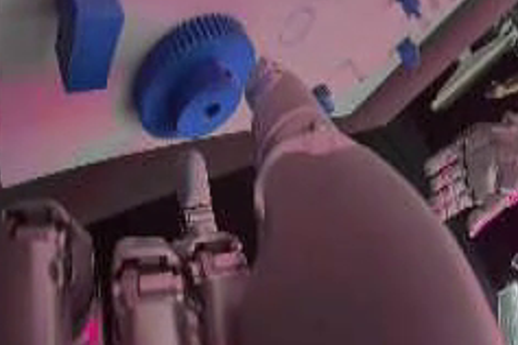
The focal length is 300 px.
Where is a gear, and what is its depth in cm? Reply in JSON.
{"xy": [195, 77], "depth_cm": 11.6}
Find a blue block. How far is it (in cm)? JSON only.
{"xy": [88, 18], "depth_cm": 5.6}
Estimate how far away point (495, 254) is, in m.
2.303
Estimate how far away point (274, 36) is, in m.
0.157
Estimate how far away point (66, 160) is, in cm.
12.8
